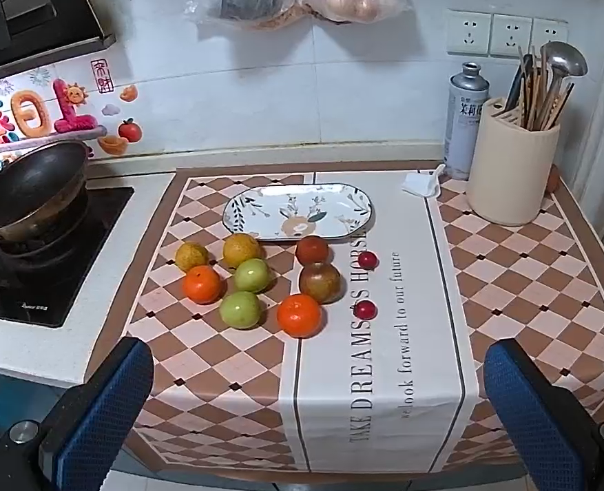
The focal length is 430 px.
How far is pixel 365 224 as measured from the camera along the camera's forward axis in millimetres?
749

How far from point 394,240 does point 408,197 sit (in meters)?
0.131

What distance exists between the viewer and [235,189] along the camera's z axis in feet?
2.987

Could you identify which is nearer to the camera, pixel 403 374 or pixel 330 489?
pixel 403 374

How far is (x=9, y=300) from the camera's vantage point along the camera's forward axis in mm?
710

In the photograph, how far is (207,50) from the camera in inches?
31.03

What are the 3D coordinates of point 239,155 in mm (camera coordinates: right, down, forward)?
(-144, -203, 953)

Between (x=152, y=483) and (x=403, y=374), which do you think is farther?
(x=152, y=483)

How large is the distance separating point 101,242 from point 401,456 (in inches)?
27.83

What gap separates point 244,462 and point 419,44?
86.3cm

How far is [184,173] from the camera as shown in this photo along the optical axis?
3.193 feet

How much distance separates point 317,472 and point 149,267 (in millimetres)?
498

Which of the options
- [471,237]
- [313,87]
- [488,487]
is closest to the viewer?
[471,237]

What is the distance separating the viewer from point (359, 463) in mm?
680

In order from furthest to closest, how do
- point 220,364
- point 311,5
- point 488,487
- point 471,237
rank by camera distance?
point 488,487 → point 471,237 → point 311,5 → point 220,364

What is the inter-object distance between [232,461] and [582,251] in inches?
29.77

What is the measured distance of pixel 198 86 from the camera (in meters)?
0.847

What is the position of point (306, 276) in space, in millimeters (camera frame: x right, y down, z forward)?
(6, 47, 646)

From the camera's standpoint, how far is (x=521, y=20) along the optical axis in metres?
0.680

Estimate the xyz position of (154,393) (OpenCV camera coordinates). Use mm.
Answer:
(-215, 217, 571)

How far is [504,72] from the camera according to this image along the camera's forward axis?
2.499 feet

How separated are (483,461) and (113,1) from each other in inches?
45.76
